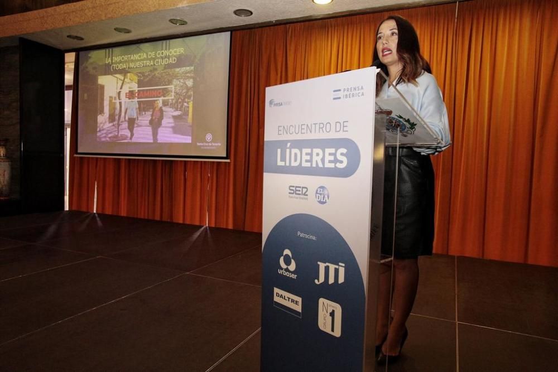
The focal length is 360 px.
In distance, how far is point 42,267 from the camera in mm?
2740

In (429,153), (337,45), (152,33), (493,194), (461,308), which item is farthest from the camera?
(152,33)

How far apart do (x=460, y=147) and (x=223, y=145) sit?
2570 millimetres

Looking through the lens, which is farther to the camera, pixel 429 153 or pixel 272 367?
pixel 429 153

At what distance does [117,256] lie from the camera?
311 centimetres

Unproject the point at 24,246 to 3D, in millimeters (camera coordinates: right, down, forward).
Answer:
(-2388, 566, 3355)

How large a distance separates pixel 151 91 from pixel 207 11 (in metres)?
1.39

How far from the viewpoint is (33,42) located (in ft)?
16.9

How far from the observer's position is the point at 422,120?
1.07 m

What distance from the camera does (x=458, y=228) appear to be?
338 centimetres

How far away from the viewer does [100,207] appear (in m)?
5.43

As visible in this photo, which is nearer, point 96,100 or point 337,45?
point 337,45

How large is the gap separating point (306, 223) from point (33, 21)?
17.6ft

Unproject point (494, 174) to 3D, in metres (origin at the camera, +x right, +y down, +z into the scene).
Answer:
(1.97, -0.11, 3.26)

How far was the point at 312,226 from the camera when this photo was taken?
3.32ft

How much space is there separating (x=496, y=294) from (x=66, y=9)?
17.8ft

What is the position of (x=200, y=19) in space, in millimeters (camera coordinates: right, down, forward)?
(-900, -1916, 4102)

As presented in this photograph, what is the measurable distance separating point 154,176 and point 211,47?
1898 mm

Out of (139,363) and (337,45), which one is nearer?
(139,363)

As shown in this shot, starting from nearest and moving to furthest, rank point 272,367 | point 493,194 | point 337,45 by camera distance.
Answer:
point 272,367
point 493,194
point 337,45

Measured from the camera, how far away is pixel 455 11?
3.42m

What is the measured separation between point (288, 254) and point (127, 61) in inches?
189

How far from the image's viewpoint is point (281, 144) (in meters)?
1.09
